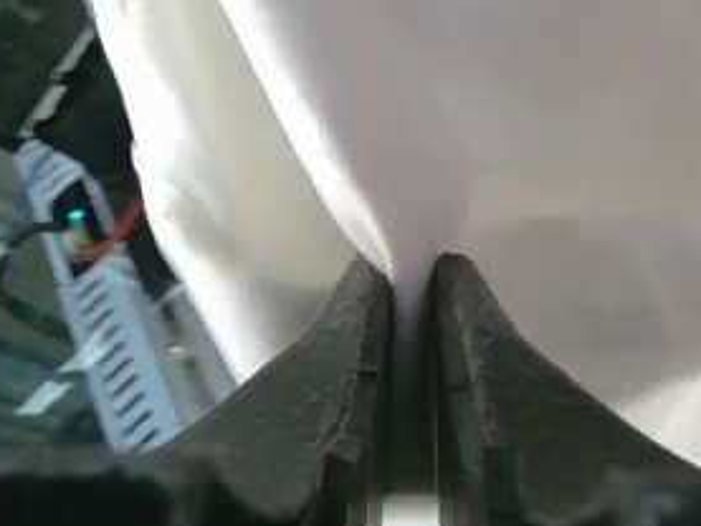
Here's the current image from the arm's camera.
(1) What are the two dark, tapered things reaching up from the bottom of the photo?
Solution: They are the fingers of the gripper.
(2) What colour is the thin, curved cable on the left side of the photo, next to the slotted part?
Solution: The cable is red.
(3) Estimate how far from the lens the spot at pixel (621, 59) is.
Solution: 23.5 cm
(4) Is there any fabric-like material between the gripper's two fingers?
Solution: Yes, there is.
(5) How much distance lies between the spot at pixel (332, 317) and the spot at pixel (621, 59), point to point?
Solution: 14.8 cm
